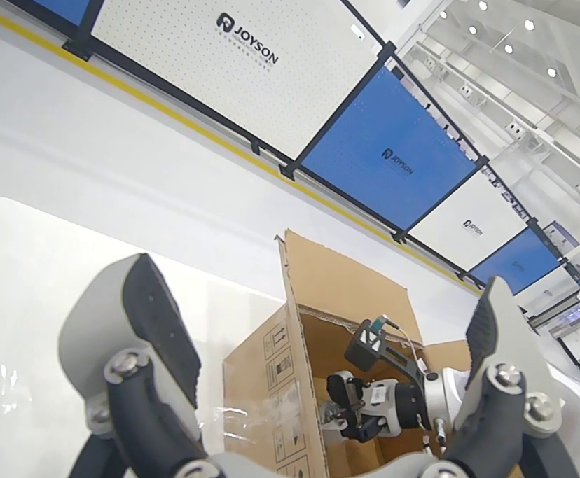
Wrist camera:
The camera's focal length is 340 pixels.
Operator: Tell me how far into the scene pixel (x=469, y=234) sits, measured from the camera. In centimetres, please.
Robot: Maybe 360.7 centimetres.
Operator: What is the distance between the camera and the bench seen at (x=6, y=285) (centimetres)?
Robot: 38.9 centimetres, roughly.
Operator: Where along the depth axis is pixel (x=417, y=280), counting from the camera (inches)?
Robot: Close to 120.8 inches.
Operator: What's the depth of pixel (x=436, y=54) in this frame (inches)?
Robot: Pixel (x=436, y=54) sits about 264.9 inches away.
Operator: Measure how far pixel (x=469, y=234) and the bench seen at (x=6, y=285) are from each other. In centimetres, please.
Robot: 398.1 centimetres or so.
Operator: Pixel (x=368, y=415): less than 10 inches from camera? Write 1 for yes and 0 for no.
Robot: 0
